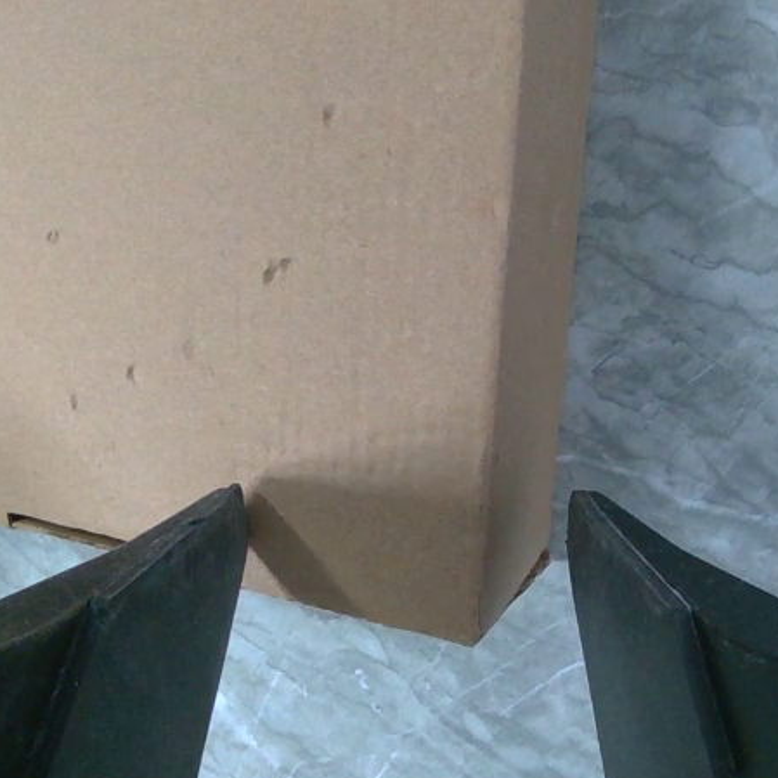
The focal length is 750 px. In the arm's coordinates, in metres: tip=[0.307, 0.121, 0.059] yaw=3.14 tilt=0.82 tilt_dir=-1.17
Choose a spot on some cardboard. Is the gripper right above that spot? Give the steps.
Cardboard: at (201, 215)
Going straight down, the gripper lands at: (409, 506)
Gap right in the picture ≈ -0.038 m
Gap up in the picture ≈ 0.057 m
Picture right, in the arm's axes = (cos(yaw), sin(yaw)) = (cos(3.14), sin(3.14)) = (-1.000, 0.002)
Picture up, in the arm's axes = (-sin(yaw), cos(yaw)) = (-0.002, -1.000)
Move = gap right × picture right + gap up × picture up = -0.038 × (-1.000, 0.002) + 0.057 × (-0.002, -1.000) = (0.038, -0.057) m
Goal = tip + move = (0.307, 0.121) + (0.038, -0.057) = (0.345, 0.064) m
Length of the move = √(0.038² + (-0.057)²) = 0.069 m
Lined up (within 0.02 m)? 0.069 ≥ 0.02, so no
